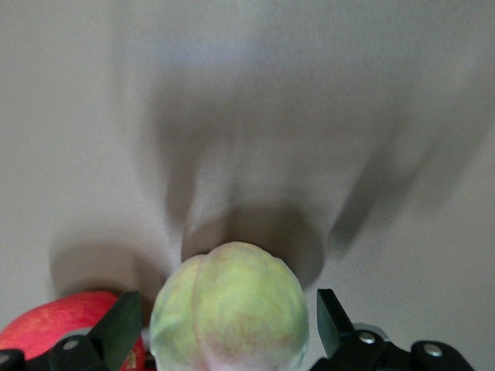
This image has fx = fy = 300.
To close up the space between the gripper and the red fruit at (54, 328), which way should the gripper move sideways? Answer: Left
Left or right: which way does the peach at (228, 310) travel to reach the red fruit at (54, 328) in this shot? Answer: Left
